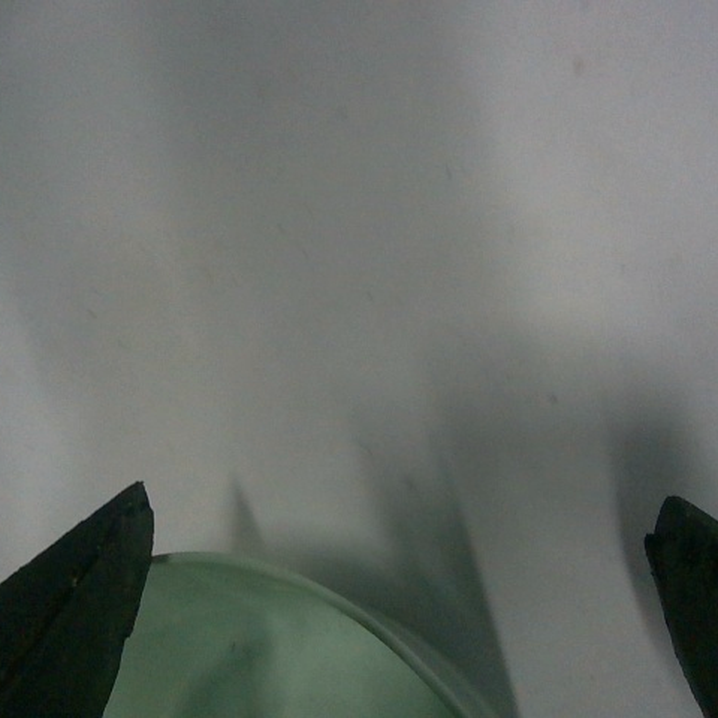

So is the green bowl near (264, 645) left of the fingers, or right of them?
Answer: left
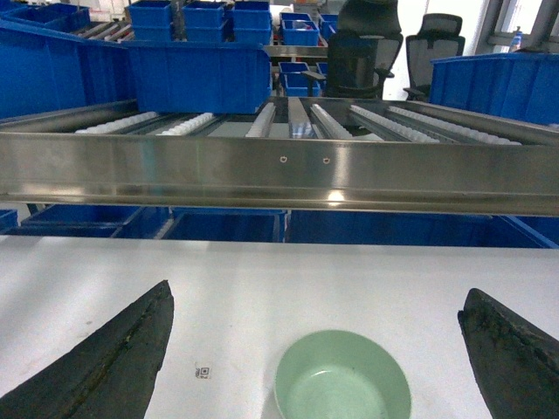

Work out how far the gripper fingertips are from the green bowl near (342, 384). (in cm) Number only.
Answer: 29.7
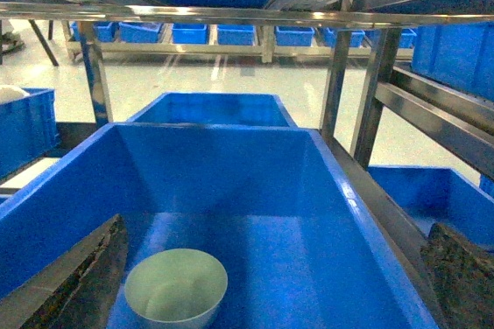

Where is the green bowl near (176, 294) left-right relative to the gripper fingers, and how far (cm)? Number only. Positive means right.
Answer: -10.4
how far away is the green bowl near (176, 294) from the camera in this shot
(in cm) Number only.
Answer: 45.6
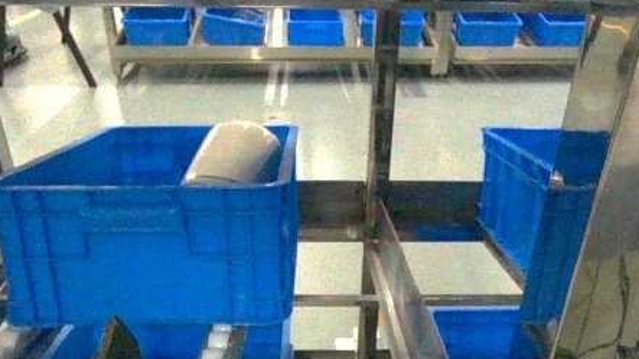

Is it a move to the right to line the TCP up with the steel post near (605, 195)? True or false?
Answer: True
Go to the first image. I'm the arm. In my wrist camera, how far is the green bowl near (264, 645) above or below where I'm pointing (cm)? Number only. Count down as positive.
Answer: +5.5
